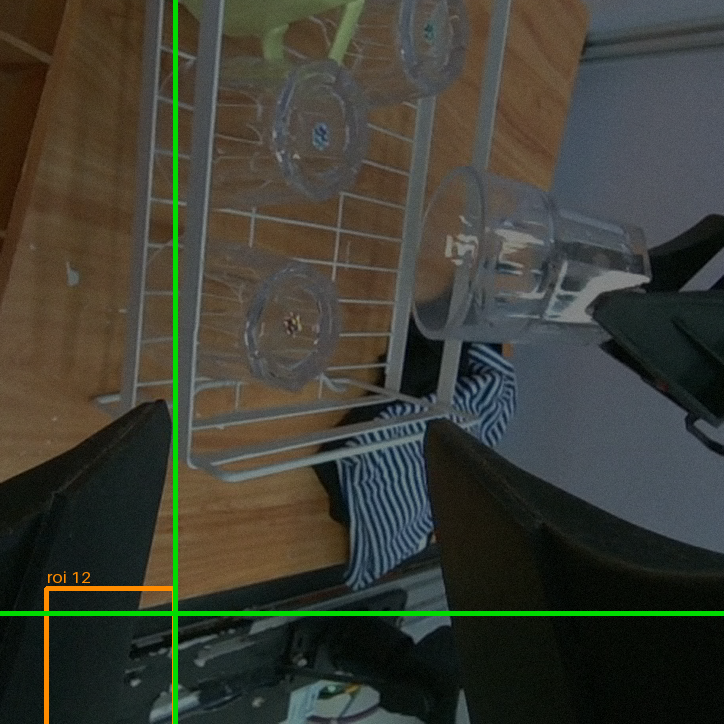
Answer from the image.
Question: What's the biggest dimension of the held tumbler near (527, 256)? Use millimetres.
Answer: Approximately 106 millimeters

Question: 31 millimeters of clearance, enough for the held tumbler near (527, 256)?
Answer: No

